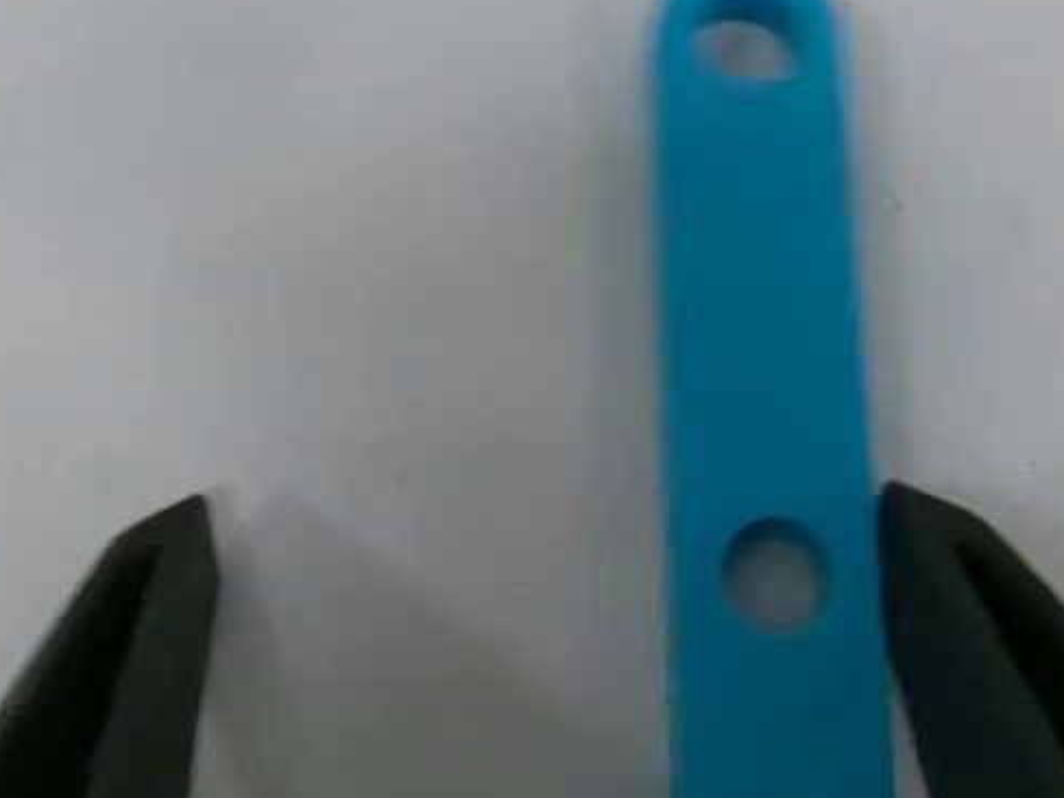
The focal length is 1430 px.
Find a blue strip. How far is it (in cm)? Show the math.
Location: (781, 755)
Opposite edges: (669, 635), (884, 624)
Apparent span = sqrt((884 - 669)**2 + (635 - 624)**2) = 215 px
True span ~ 1.8 cm
Distance = focal length * true span / apparent span = 1430 * 1.8 / 215 = 12.0 cm
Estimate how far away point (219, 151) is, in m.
0.137
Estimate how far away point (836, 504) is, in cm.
12.2
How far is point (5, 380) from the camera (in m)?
0.133
